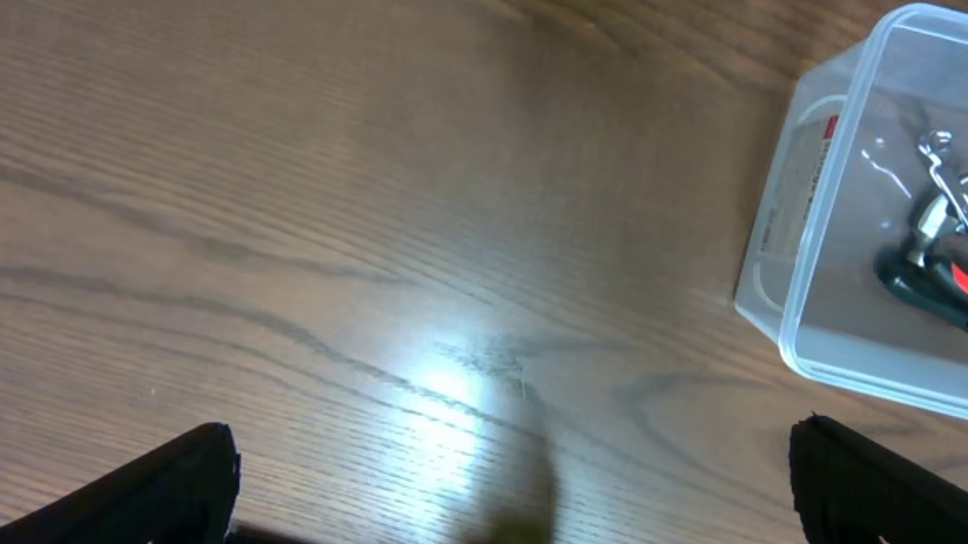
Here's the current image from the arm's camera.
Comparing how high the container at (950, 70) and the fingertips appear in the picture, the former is higher.
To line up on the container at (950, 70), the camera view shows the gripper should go up.
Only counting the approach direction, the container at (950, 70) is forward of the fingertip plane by 244 mm.
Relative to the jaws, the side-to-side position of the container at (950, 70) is 235 mm right.
